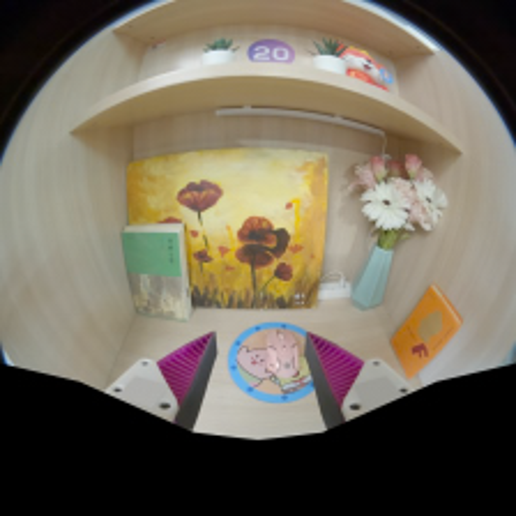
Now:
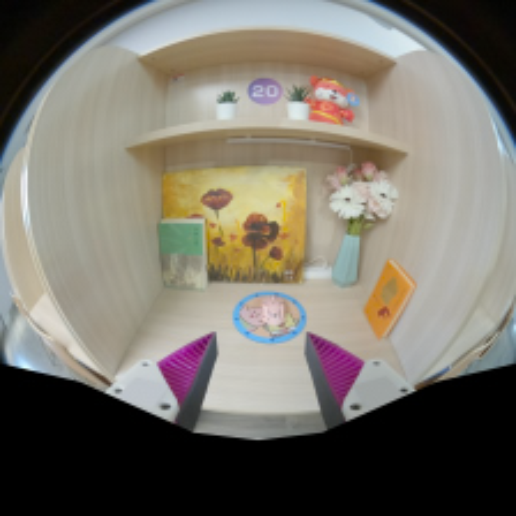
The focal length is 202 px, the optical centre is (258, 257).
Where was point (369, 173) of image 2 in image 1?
[414, 170]
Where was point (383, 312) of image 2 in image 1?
[419, 349]
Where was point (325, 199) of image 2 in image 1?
[350, 198]
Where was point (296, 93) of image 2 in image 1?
[326, 48]
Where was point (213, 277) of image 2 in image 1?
[198, 302]
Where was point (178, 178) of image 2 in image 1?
[147, 168]
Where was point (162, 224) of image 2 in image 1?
[126, 233]
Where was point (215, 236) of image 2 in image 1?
[198, 248]
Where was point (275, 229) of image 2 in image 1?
[283, 239]
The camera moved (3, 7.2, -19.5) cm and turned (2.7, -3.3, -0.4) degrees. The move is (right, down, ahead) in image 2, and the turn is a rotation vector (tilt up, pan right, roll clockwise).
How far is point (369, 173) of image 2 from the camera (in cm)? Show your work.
In image 1: (414, 170)
Lens distortion: too large to triangulate
Depth ≈ 48.4 cm
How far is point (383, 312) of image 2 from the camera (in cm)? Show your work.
In image 1: (419, 349)
Lens distortion: too large to triangulate
Depth ≈ 45.8 cm
